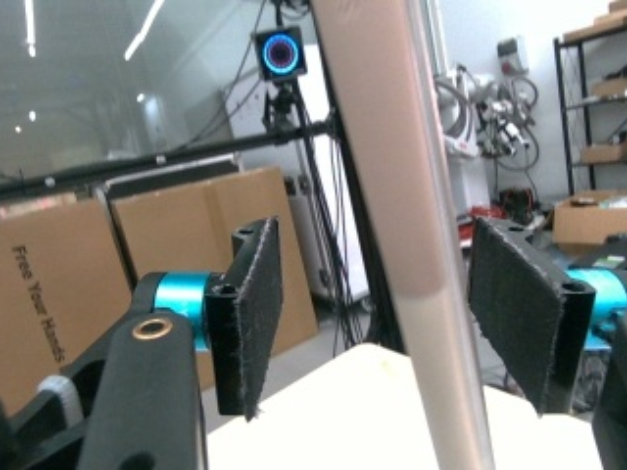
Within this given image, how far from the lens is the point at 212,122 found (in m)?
2.740

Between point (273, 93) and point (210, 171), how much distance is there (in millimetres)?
949

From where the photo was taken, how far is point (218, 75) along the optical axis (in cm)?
272.9

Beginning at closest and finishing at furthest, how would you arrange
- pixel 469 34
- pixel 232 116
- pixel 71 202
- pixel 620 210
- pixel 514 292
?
pixel 514 292 → pixel 71 202 → pixel 620 210 → pixel 232 116 → pixel 469 34

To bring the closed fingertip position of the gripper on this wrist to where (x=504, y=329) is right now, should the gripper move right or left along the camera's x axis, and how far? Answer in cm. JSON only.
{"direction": "right", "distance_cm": 2.8}

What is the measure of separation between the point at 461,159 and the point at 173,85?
1867mm

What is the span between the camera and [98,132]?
8.004ft

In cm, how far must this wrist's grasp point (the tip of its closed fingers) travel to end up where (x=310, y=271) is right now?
221.2

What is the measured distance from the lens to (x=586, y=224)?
7.220 ft

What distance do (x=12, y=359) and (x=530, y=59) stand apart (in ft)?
10.803

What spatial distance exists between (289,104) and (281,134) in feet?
0.288

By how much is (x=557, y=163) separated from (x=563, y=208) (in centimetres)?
69.9

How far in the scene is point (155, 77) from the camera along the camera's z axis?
8.405 feet

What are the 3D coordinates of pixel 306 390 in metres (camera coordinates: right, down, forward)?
(-0.009, 0.209, 0.571)

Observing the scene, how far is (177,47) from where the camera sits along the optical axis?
2.602 m

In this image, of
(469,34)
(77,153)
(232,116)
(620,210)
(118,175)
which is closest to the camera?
(118,175)

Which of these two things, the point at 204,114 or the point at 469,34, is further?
the point at 469,34

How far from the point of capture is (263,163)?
2.297m

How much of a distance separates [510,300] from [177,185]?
79.05 inches

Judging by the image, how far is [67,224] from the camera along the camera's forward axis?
5.317 feet

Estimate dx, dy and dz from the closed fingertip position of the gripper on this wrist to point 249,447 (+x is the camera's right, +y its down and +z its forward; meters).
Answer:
(-0.086, 0.235, 0.375)

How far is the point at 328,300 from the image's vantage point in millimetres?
2323

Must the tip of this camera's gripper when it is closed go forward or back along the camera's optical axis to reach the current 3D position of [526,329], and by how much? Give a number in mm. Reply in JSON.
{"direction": "back", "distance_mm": 28}

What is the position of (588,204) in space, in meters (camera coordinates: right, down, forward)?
(1.556, -0.172, 2.320)

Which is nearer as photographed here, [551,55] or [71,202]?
[71,202]

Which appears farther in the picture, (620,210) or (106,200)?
(620,210)

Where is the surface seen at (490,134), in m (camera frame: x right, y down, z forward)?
(1.169, -0.665, 2.743)
